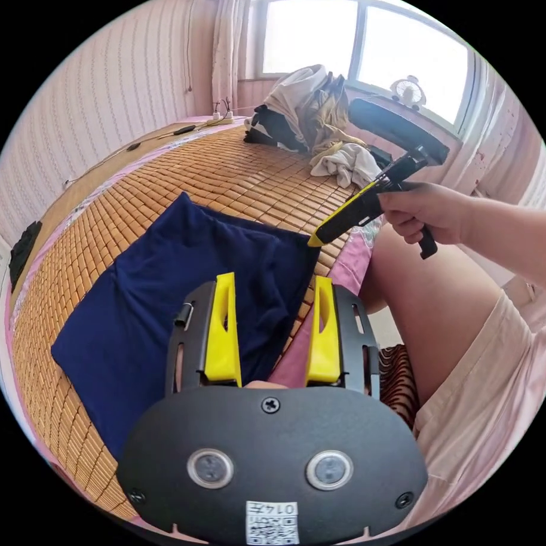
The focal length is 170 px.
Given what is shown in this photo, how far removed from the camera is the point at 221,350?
0.224 ft

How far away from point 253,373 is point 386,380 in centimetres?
19.2

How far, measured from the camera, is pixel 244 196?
12.68 inches

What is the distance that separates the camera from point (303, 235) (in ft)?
0.834

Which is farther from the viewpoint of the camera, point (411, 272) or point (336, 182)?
point (336, 182)

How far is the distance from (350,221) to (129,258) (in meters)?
0.347

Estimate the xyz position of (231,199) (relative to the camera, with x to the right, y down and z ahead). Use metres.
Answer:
(-0.085, -0.148, 0.316)

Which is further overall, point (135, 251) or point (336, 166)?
point (336, 166)

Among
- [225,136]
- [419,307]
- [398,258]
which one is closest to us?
[419,307]

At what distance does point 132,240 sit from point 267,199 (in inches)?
11.23

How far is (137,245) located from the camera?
24.5 centimetres

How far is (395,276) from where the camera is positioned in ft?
0.763

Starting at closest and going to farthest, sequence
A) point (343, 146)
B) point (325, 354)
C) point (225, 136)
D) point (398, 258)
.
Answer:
point (325, 354)
point (398, 258)
point (343, 146)
point (225, 136)

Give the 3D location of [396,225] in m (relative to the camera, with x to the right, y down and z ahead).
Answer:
(0.140, -0.055, 0.156)

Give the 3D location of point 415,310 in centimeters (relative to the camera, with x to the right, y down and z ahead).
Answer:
(20.0, 5.2, 18.1)

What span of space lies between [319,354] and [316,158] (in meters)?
0.442

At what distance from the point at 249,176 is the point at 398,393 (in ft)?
1.654

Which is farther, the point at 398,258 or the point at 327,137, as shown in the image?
the point at 327,137

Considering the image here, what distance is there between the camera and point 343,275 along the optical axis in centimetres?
23.9

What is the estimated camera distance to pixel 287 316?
0.609 ft

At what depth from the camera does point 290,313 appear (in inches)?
7.50

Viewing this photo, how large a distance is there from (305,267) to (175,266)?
0.616 ft

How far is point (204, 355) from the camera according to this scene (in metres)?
0.065
